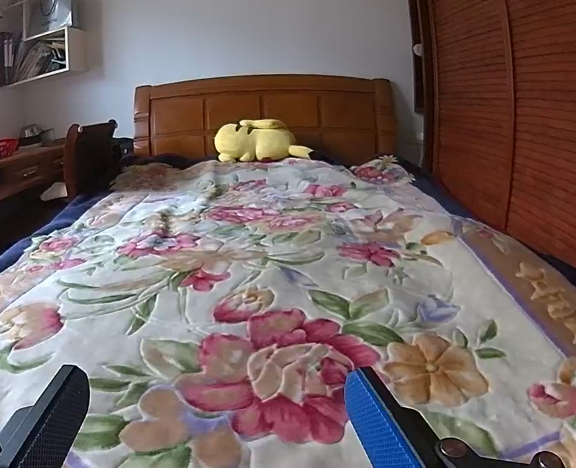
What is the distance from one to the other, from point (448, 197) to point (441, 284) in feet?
2.49

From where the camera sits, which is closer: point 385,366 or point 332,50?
point 385,366

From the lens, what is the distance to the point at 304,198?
1269mm

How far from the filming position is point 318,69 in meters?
1.90

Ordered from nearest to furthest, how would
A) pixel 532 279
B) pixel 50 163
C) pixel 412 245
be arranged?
pixel 532 279 < pixel 412 245 < pixel 50 163

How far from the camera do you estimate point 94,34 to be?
1790 millimetres

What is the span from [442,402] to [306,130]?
1.67 metres

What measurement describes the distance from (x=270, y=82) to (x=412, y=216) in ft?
4.18

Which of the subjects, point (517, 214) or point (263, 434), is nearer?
point (263, 434)

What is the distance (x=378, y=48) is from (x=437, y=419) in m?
1.96

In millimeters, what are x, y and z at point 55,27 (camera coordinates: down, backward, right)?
(-1232, -1594, -1237)

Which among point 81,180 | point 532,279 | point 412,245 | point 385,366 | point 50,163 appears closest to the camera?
point 385,366

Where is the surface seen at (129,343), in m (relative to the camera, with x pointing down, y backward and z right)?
(0.156, -0.488, -0.225)

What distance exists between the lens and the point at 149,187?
59.53 inches

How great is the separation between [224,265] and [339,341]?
0.30m

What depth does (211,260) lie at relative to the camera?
0.76 meters

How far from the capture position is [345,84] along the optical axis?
6.165 feet

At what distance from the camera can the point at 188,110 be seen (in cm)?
188.4

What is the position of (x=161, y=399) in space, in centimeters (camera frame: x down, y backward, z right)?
(19.7, -39.8, -14.6)

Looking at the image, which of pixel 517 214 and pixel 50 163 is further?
pixel 50 163

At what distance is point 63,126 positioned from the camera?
6.467ft

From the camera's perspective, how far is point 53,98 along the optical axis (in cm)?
190.5

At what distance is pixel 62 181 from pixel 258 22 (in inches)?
54.48
